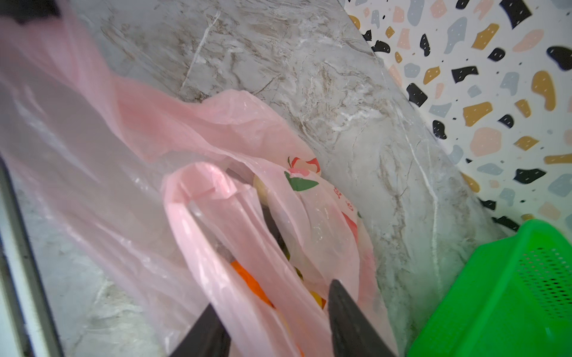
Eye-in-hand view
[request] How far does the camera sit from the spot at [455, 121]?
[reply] 46.1 centimeters.
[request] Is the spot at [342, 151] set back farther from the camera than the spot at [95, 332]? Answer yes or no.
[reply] Yes.
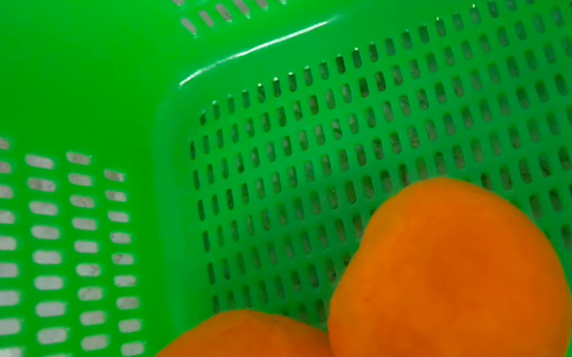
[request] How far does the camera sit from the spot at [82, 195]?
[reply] 17.6 centimeters.
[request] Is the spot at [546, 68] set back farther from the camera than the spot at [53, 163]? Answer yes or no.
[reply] No.
